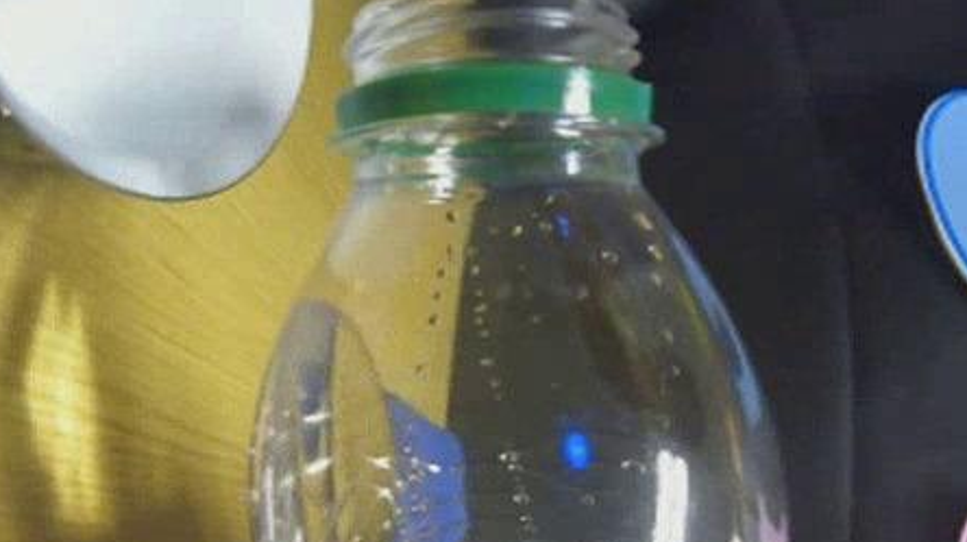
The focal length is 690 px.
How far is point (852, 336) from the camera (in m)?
0.426
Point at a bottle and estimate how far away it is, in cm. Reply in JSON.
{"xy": [519, 482], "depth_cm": 7.1}
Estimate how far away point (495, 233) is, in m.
0.073
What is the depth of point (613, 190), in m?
0.077
